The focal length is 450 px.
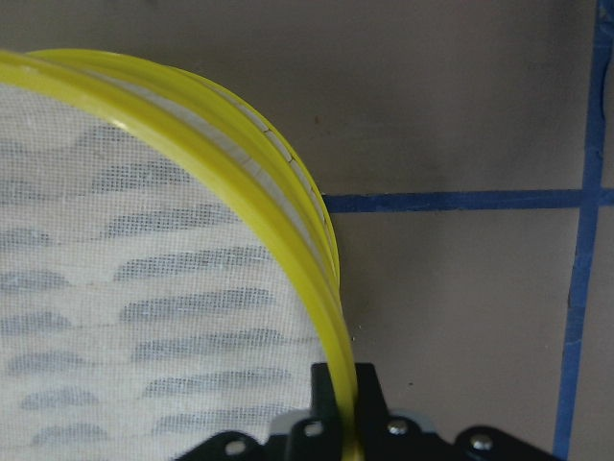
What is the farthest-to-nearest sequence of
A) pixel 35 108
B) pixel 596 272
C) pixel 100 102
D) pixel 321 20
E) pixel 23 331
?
pixel 596 272 > pixel 321 20 > pixel 23 331 > pixel 35 108 > pixel 100 102

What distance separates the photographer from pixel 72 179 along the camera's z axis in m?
0.15

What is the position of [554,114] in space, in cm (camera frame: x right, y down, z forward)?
(12.7, -6.0, 23.0)

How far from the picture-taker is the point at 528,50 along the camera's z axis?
22.3 centimetres

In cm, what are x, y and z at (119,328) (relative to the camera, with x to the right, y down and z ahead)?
(-6.9, 3.6, 16.2)

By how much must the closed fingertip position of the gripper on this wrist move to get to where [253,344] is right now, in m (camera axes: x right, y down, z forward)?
(-0.032, -0.016, 0.002)

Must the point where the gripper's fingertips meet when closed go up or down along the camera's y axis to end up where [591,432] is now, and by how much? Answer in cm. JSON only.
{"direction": "down", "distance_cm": 6.5}

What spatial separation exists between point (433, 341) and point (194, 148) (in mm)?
198

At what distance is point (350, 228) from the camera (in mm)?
245

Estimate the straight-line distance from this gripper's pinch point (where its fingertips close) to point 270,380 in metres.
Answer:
0.03

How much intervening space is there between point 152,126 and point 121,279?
0.07 meters

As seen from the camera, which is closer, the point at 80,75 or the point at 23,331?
the point at 80,75

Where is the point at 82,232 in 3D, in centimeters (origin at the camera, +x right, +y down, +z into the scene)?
(-7.8, 0.1, 15.3)

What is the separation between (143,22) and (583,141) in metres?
0.23

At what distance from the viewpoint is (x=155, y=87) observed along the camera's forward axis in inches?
5.30

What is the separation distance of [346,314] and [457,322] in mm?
63

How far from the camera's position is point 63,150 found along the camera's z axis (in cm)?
14.4

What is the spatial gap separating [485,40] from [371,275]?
13.4 centimetres

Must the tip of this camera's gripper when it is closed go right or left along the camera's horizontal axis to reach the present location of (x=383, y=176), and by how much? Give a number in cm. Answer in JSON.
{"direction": "right", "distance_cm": 2.8}

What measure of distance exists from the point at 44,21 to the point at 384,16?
0.566 feet

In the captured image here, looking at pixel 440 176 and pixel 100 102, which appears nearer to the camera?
pixel 100 102

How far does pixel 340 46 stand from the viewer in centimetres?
22.5

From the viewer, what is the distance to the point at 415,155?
236mm

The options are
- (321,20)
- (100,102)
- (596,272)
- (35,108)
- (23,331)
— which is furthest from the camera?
(596,272)

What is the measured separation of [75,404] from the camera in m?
0.17

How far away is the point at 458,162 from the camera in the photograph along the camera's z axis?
236 millimetres

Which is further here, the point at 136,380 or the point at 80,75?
the point at 136,380
